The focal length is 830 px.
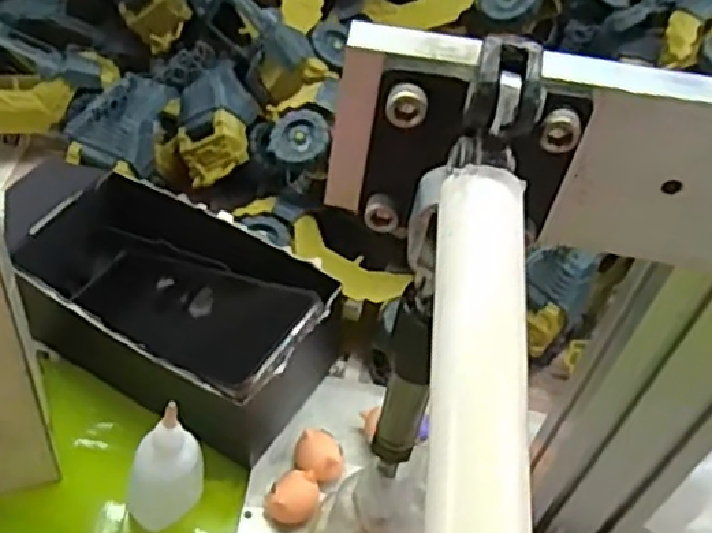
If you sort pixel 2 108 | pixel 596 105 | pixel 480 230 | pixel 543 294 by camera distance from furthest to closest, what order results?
1. pixel 2 108
2. pixel 543 294
3. pixel 596 105
4. pixel 480 230

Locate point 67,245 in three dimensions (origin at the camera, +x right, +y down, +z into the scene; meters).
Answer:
(-0.186, -0.014, 0.522)

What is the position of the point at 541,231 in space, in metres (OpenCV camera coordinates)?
(0.057, -0.011, 0.265)

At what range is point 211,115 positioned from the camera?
0.57 m

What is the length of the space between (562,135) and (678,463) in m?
0.22

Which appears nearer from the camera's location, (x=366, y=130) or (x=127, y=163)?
(x=366, y=130)

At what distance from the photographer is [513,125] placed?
0.641 feet

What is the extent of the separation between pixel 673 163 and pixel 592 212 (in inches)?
1.02

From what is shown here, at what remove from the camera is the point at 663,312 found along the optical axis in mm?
315

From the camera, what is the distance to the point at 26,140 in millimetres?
633

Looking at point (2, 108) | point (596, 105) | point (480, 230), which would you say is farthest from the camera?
point (2, 108)

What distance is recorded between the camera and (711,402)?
35.3 cm

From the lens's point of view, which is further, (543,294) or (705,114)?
(543,294)

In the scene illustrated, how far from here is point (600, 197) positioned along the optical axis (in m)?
0.26

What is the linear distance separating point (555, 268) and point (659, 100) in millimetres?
285

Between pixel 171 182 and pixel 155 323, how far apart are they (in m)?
0.11

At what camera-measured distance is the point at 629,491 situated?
41.2 centimetres

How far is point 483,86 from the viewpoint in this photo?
193mm

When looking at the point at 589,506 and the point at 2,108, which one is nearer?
the point at 589,506

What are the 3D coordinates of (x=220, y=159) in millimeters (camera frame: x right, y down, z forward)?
(-93, -73, 566)

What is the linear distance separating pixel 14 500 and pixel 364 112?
0.32 m

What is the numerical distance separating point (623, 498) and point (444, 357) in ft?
0.92

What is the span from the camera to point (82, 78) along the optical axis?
1.954 ft
